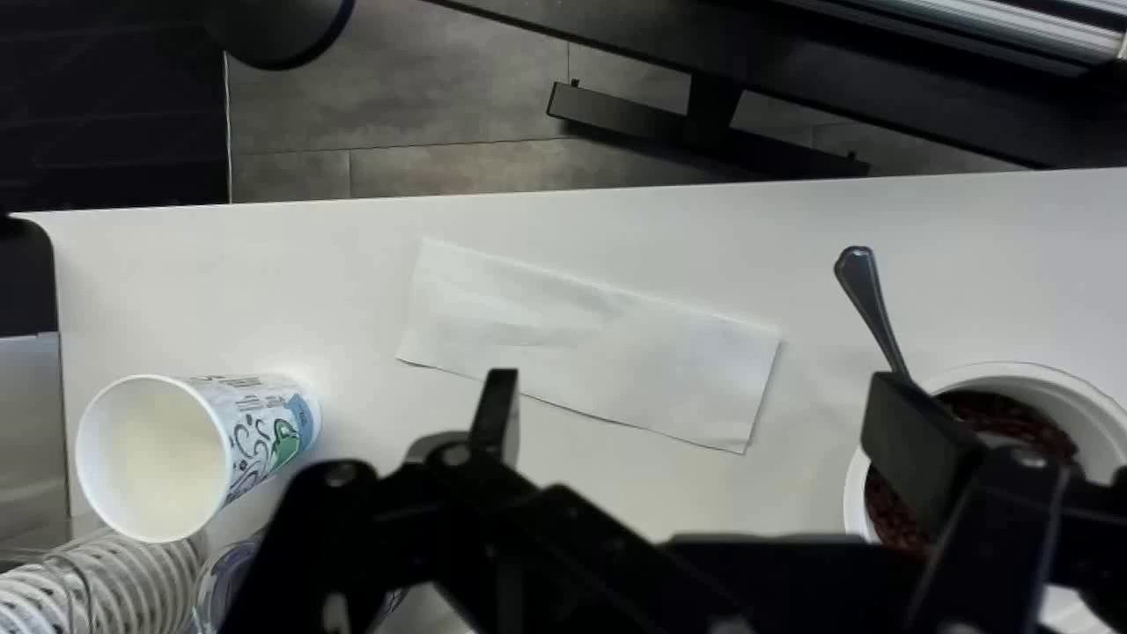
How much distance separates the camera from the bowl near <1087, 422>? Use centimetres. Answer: 32.4 cm.
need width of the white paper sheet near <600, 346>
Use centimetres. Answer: 8.2 cm.
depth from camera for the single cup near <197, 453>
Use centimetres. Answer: 40.3 cm.
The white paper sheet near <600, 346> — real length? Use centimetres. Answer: 23.1 cm.
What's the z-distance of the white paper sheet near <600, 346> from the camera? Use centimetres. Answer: 40.3 cm.
